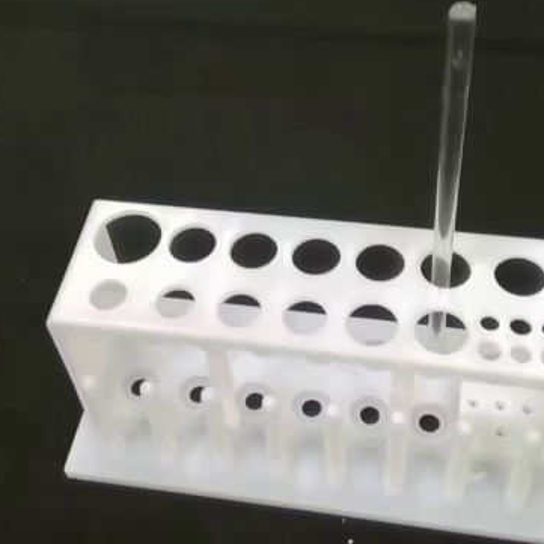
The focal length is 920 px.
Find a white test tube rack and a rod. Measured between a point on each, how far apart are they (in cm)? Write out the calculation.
White test tube rack: at (297, 401), depth ≈ 45.7 cm
Rod: at (461, 17), depth ≈ 26.6 cm
Offset across the image ≈ 16.2 cm
Depth offset = 45.7 - 26.6 = 19.1 cm
Total distance = sqrt(offset across the image^2 + depth offset^2) = sqrt(16.2^2 + 19.1^2) = 25.0 cm
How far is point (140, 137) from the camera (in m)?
0.591
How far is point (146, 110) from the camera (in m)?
0.608
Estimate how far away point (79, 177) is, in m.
0.572
